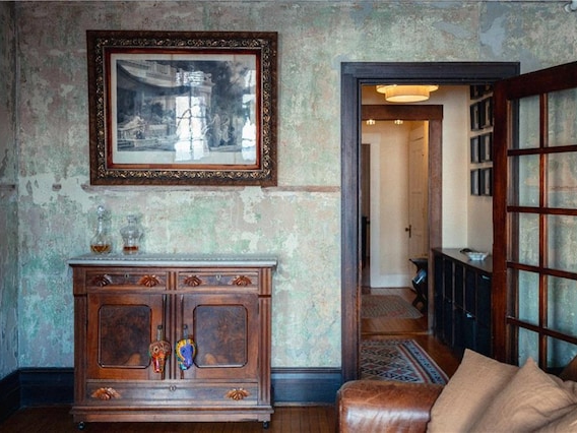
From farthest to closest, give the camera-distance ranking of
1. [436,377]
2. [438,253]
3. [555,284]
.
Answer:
[438,253]
[436,377]
[555,284]

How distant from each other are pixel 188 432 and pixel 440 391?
6.25 feet

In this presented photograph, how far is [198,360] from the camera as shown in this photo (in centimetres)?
356

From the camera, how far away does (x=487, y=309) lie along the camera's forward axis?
4437 millimetres

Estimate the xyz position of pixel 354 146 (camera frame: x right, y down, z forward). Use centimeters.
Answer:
(46, -49, 396)

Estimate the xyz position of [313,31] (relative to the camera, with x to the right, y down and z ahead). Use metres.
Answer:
(0.17, -1.30, 3.96)

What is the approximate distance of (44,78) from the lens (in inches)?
156

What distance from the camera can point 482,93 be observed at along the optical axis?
5.57m

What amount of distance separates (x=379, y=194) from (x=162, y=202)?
523 centimetres

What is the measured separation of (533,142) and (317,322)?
1890 mm

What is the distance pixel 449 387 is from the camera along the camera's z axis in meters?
2.12

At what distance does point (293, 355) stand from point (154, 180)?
61.7 inches

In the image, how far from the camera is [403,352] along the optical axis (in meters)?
5.31

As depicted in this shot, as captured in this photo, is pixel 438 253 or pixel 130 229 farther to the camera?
pixel 438 253

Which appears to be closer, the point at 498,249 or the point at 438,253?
the point at 498,249

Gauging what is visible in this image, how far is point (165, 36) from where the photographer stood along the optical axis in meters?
3.91

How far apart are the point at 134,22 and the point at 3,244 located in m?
1.76

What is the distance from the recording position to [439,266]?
19.2 feet

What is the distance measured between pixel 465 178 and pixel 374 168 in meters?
2.57

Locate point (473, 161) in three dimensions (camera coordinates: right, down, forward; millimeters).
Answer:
(1949, -582, 5943)

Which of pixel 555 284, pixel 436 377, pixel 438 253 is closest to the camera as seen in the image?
pixel 555 284

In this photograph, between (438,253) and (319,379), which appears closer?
(319,379)

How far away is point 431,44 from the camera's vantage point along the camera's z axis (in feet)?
12.9
